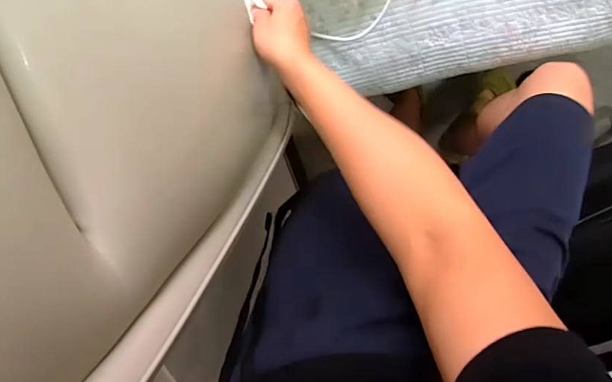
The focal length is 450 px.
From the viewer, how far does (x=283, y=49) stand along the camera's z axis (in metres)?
0.43

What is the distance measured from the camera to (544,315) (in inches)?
10.03

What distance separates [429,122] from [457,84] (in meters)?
0.13

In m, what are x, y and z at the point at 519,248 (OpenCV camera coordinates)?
(0.228, 0.058, 0.437)

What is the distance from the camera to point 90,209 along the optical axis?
0.910 feet

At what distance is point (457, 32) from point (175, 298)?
1.566ft

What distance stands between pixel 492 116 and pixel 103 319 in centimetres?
58.1

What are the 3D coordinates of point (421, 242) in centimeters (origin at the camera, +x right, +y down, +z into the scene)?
(8.8, 3.8, 33.1)

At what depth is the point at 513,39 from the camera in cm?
55.3

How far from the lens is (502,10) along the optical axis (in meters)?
0.53

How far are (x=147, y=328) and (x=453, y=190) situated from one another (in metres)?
0.26

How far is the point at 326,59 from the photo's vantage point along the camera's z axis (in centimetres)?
61.2

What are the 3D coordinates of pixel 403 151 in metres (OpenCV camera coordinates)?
(0.080, -0.031, 0.360)

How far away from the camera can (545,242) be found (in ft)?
1.42

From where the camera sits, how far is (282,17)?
45.2cm

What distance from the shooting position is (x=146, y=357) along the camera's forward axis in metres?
0.30
